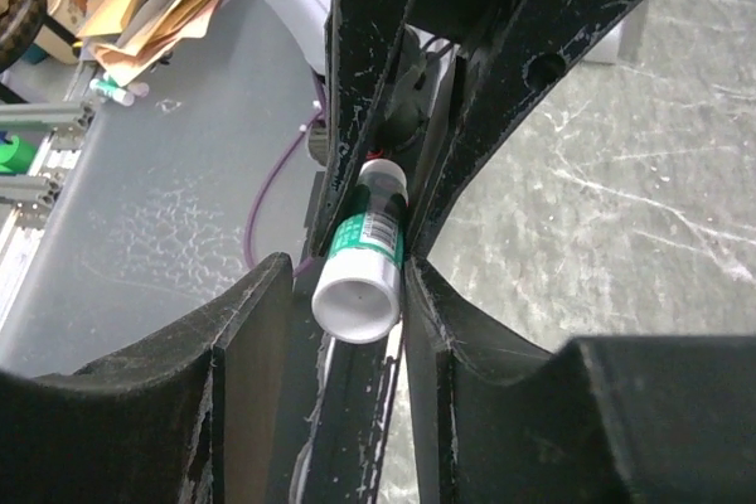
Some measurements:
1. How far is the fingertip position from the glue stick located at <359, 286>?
About 28 mm straight-line.
